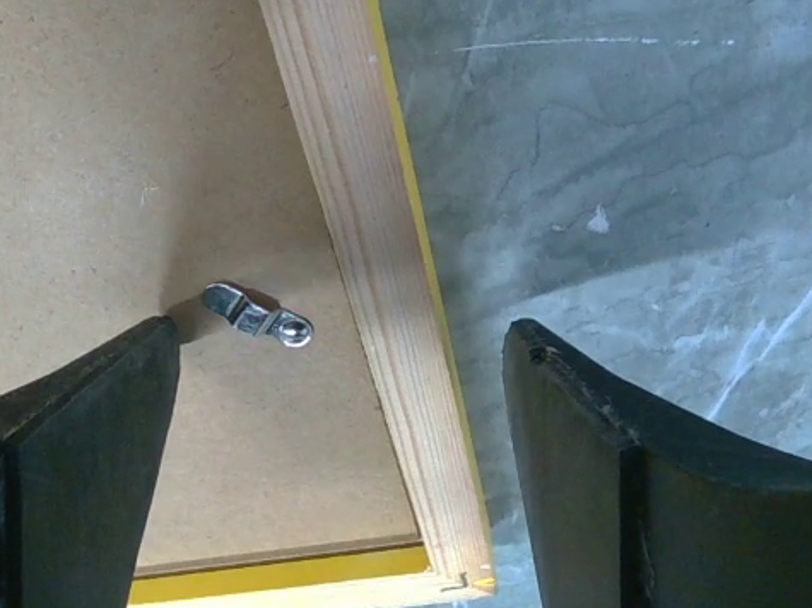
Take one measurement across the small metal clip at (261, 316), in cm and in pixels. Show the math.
Physical size ≈ 2.4 cm
Endpoints: (203, 296), (311, 334)
Size in pixels = √((311 - 203)² + (334 - 296)²) = 114 px
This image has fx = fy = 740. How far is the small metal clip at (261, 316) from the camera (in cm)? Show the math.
Distance from the camera = focal length · physical size / size in pixels = 740 · 2.4 / 114 = 15.6 cm
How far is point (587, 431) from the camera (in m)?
0.09
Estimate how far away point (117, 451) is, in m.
0.11
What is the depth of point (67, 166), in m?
0.14
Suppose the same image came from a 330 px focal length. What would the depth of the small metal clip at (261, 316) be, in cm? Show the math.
Distance from the camera = focal length · physical size / size in pixels = 330 · 2.4 / 114 = 6.9 cm
